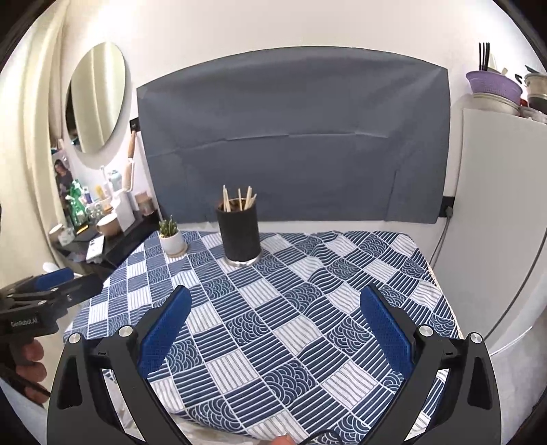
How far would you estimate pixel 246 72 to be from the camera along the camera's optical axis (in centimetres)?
52.6

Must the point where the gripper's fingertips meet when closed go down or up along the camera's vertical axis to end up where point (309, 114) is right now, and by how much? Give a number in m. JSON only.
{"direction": "up", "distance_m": 0.385}

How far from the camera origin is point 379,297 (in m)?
0.093

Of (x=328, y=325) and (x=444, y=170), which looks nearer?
(x=328, y=325)

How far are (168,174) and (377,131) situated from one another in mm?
775

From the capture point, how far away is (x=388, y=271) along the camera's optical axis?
0.494 metres

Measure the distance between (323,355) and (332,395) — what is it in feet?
0.276

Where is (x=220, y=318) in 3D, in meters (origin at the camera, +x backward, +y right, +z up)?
(-0.420, -0.113, -0.195)

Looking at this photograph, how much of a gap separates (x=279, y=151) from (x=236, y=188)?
8.08 inches

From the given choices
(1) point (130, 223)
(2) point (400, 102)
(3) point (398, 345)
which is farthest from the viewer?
(1) point (130, 223)

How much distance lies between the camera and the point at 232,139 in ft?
2.124

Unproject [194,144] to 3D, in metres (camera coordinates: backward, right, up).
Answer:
(-0.674, -0.279, 0.298)

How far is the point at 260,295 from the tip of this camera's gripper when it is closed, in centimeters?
36.9

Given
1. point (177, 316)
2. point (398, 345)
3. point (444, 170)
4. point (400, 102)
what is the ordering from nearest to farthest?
point (398, 345) → point (177, 316) → point (400, 102) → point (444, 170)

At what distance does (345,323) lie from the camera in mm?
381

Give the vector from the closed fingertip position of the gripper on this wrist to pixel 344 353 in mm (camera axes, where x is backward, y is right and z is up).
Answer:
(-192, 131, -192)

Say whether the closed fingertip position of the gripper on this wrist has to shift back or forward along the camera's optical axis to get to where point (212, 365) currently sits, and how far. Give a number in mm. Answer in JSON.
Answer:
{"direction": "forward", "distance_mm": 187}

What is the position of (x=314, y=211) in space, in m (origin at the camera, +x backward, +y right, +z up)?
(-0.732, 0.149, 0.060)

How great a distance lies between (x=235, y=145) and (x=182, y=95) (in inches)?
11.15

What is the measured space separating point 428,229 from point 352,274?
471mm

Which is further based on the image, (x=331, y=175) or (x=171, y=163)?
(x=171, y=163)

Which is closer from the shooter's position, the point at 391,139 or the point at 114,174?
the point at 391,139

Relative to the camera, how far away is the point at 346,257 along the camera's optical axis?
22.40 inches

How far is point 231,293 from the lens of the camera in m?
0.488

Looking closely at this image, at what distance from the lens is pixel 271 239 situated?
0.688 m

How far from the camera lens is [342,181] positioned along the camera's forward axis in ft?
2.171

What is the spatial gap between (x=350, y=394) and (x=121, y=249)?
808 millimetres
